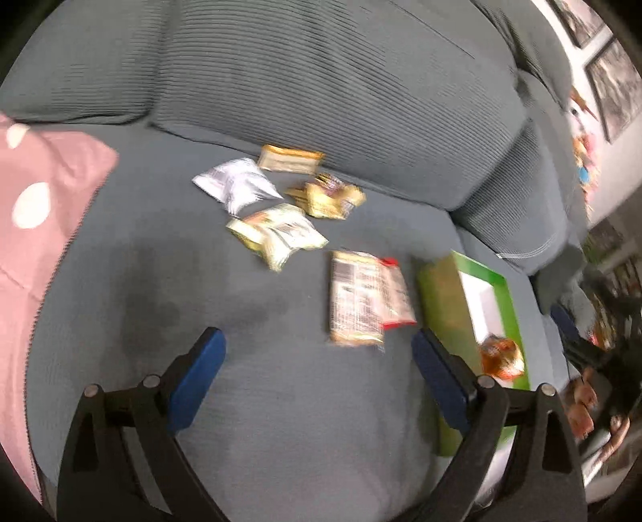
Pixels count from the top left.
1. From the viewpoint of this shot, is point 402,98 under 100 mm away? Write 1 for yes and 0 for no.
0
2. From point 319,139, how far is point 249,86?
131 mm
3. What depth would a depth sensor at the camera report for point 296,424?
192 mm
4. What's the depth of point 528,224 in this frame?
509 mm
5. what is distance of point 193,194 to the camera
267 mm
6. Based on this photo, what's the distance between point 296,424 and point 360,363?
96 mm
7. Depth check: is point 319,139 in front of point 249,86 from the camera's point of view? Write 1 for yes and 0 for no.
0
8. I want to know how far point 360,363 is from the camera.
251 mm
